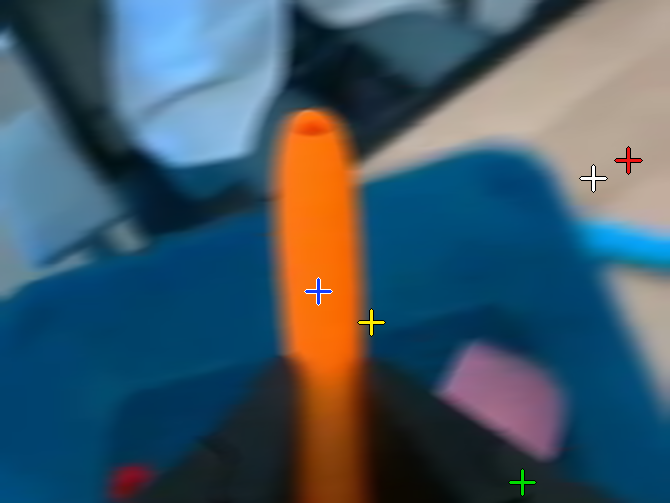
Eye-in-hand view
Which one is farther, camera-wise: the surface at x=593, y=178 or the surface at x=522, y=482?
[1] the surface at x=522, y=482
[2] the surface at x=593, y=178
2

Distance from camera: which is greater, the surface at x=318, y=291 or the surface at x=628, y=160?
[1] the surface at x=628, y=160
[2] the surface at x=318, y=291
1

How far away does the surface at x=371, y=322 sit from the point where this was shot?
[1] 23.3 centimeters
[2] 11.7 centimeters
1

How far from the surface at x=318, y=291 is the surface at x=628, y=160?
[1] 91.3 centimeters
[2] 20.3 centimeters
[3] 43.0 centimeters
2

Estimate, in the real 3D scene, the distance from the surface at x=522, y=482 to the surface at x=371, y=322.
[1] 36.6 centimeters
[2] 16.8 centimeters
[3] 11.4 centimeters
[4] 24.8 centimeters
2

